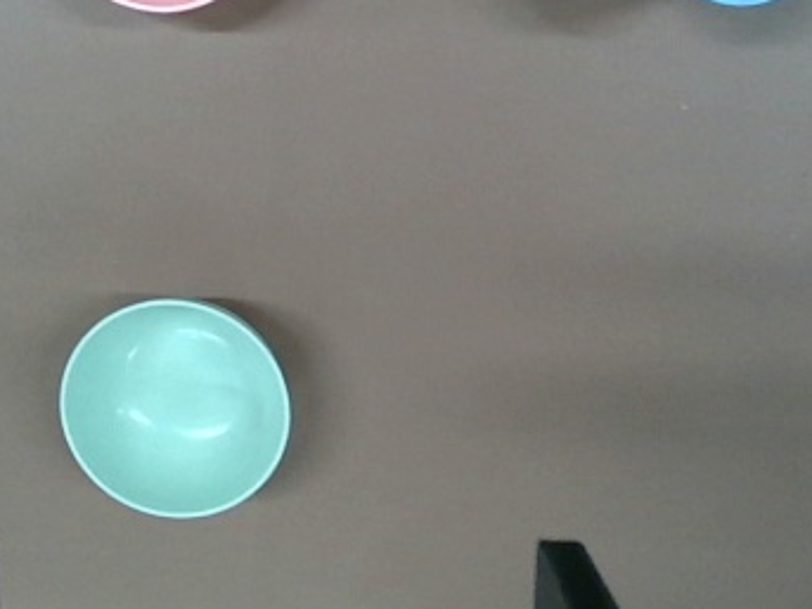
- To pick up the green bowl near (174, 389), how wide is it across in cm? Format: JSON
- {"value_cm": 13.7}
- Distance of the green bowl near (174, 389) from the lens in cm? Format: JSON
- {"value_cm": 58.0}
